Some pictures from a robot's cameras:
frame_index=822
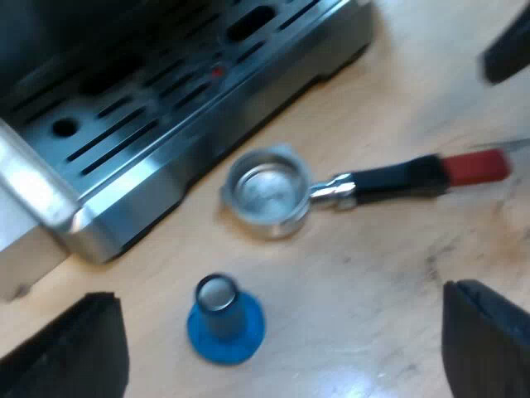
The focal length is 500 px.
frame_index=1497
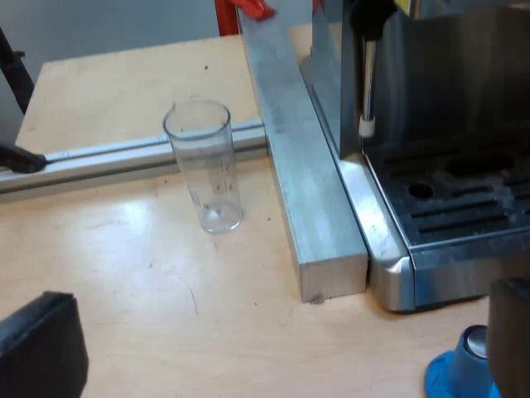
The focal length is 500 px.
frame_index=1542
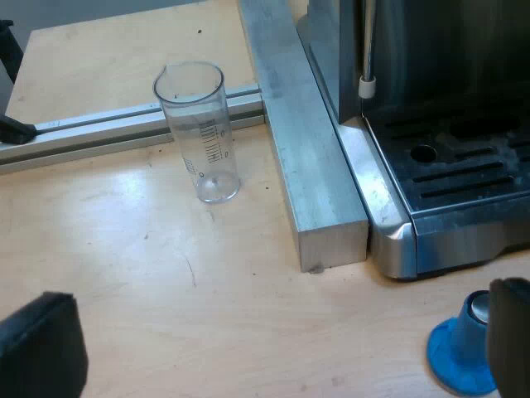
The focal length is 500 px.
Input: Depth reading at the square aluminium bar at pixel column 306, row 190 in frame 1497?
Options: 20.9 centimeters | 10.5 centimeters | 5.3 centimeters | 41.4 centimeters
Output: 41.4 centimeters
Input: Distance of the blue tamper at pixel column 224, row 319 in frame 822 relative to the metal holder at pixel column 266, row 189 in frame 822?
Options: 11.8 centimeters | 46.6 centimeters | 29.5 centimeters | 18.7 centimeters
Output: 11.8 centimeters
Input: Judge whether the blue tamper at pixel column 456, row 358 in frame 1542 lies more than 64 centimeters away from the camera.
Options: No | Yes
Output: No
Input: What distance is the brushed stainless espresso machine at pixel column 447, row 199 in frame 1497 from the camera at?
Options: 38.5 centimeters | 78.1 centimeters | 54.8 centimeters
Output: 38.5 centimeters
